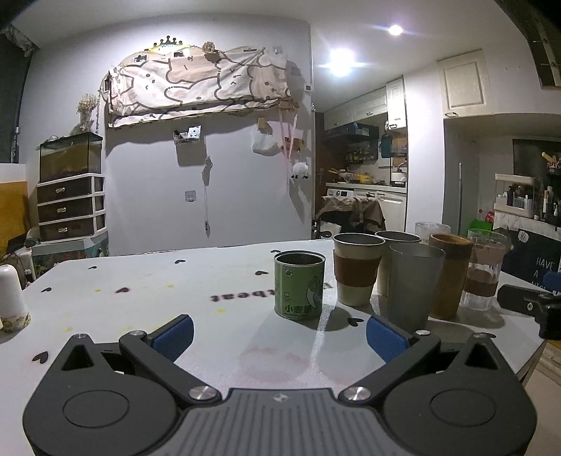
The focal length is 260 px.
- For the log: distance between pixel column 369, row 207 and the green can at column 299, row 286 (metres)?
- Approx. 1.27 m
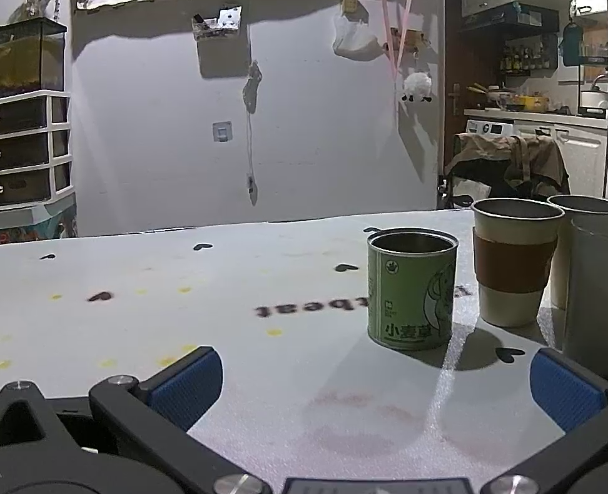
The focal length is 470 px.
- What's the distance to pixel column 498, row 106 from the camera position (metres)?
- Approx. 3.00 m
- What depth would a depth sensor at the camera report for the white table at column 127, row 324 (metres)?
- Approx. 0.41 m
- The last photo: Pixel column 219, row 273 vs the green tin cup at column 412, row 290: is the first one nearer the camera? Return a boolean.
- False
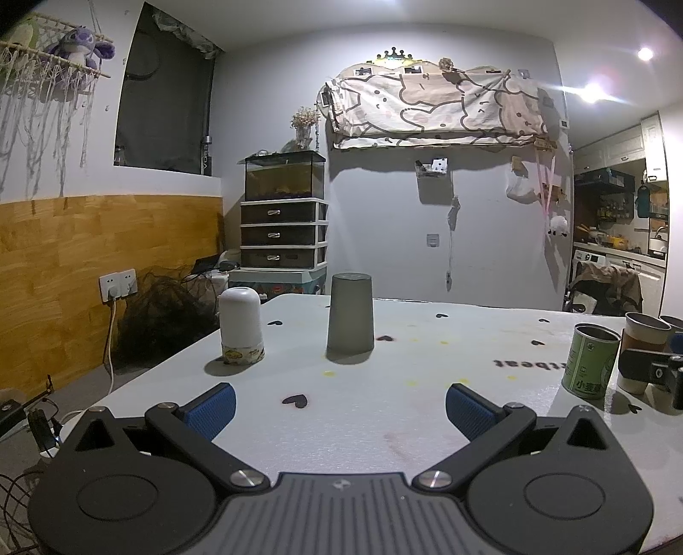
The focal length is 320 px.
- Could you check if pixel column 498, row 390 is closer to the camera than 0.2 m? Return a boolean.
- False
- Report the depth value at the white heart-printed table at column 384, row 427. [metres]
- Approx. 0.29 m
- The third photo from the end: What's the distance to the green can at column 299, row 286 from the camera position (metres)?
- Approx. 0.34 m
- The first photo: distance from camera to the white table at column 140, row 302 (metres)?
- Approx. 0.39 m
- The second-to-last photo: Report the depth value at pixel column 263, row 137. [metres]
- Approx. 1.29 m
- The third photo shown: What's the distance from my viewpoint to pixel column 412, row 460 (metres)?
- Approx. 0.25 m
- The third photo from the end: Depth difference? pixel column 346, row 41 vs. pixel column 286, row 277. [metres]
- Approx. 0.95 m
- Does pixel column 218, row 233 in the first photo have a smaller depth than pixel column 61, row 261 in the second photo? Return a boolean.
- False
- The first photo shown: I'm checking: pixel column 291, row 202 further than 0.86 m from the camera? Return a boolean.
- True
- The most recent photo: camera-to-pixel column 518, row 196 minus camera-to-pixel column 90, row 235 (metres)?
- Approx. 0.39 m
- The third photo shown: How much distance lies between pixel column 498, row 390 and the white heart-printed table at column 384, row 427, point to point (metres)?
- Approx. 0.16 m
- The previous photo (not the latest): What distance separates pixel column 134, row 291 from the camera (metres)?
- Approx. 0.49 m
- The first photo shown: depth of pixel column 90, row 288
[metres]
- Approx. 0.43 m
